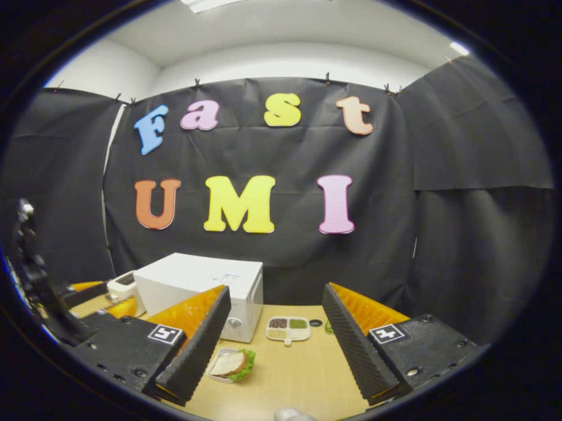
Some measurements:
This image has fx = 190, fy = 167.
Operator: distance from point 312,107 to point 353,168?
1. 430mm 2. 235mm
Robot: 1
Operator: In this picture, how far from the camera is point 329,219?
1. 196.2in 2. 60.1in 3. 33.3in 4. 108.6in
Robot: 3
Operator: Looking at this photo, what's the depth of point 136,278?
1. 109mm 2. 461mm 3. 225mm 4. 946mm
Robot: 2
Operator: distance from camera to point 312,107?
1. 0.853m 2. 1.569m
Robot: 1
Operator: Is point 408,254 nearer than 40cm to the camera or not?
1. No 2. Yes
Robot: 1
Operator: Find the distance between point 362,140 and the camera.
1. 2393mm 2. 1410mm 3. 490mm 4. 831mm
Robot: 4
